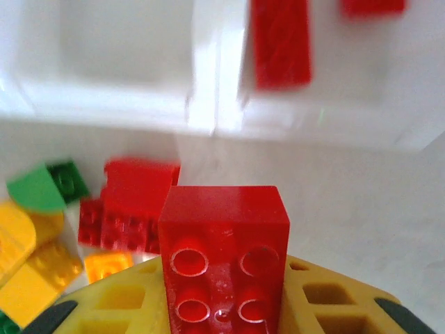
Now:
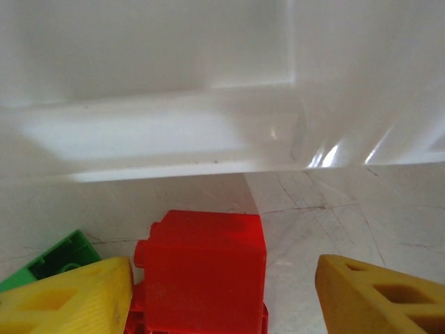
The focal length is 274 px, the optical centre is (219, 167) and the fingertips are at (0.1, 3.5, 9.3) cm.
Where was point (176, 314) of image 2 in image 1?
[121, 200]
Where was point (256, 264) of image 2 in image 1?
[166, 177]
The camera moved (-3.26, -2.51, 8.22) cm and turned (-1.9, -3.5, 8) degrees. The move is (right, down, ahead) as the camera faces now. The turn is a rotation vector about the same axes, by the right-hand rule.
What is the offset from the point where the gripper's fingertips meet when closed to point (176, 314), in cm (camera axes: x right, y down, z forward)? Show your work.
In image 1: (121, 200)
Lens distortion: small
Without the rotation = (121, 200) rotated by (1.9, 3.5, -8) degrees = (145, 202)
Shift in y = 202 - 314 = -112 px
Pixels from centre = 202 - 167 = 35 px
Depth = (focal length · move down - pixels from centre · move ahead) / shift = (274 · (-2.51) - 35 · 8.22) / (-112) = (-687.74 - 287.7) / (-112) = -975.44 / (-112) = 8.7 cm
Right of the camera = (x - centre x) · depth / focal length = (176 - 219) · 8.7 / 274 = -1.4 cm
Down from the camera = (y - centre y) · depth / focal length = (314 - 167) · 8.7 / 274 = 4.7 cm
Offset = (right, down, depth) - fingertips = (-1.4, 4.7, 8.7) - (0.1, 3.5, 9.3) = (-1.5, 1.2, -0.6) cm
Would the fingertips close on that exact spot? yes
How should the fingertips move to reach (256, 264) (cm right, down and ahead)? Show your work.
In image 1: (166, 177)
Lens distortion: small
Without the rotation = (166, 177) rotated by (1.9, 3.5, -8) degrees = (184, 174)
Shift in y = 174 - 264 = -90 px
Pixels from centre = 174 - 167 = 7 px
Depth = (focal length · move down - pixels from centre · move ahead) / shift = (274 · (-2.51) - 7 · 8.22) / (-90) = (-687.74 - 57.54) / (-90) = -745.28 / (-90) = 8.3 cm
Right of the camera = (x - centre x) · depth / focal length = (256 - 219) · 8.3 / 274 = 1.1 cm
Down from the camera = (y - centre y) · depth / focal length = (264 - 167) · 8.3 / 274 = 2.9 cm
Offset = (right, down, depth) - fingertips = (1.1, 2.9, 8.3) - (0.1, 3.5, 9.3) = (1.0, -0.6, -1.0) cm
Would the fingertips close on that exact spot? yes
